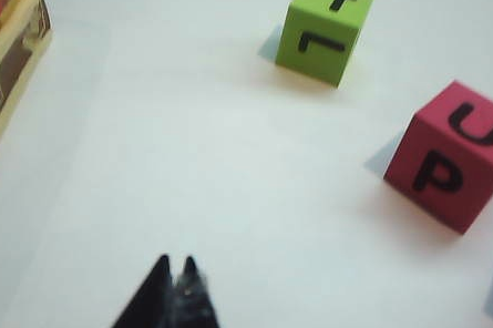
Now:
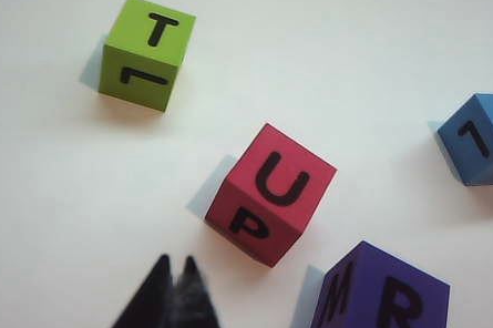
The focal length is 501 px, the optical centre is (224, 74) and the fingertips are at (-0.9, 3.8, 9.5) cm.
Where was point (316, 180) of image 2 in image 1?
out of view
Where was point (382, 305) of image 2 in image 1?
out of view
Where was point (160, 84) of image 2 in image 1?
[337, 52]
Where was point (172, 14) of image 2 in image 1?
out of view
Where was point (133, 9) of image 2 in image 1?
out of view
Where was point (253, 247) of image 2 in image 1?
[439, 209]
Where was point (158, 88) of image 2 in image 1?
[335, 56]
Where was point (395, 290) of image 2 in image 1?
out of view
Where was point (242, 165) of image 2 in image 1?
[431, 107]
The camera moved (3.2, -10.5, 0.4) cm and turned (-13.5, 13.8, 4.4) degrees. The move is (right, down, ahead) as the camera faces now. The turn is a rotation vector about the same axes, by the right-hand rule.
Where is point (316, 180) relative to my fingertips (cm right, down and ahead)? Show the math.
Same point in image 1: out of view, so can't triangulate
Depth: about 28.8 cm
Right of the camera = (x - centre x) * depth / focal length = (316 - 224) * 28.8 / 501 = 5.3 cm
Down from the camera = (y - centre y) * depth / focal length = (180 - 74) * 28.8 / 501 = 6.1 cm
From the fingertips = (right, down, depth) - fingertips = (5.3, 6.1, 28.8) - (-0.9, 3.8, 9.5) = (6.2, 2.3, 19.3) cm
Between the fingers? no
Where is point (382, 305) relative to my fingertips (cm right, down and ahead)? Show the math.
Same point in image 1: out of view, so can't triangulate
Depth: about 24.9 cm
Right of the camera = (x - centre x) * depth / focal length = (382 - 224) * 24.9 / 501 = 7.9 cm
Down from the camera = (y - centre y) * depth / focal length = (305 - 74) * 24.9 / 501 = 11.5 cm
From the fingertips = (right, down, depth) - fingertips = (7.9, 11.5, 24.9) - (-0.9, 3.8, 9.5) = (8.8, 7.7, 15.4) cm
Between the fingers? no
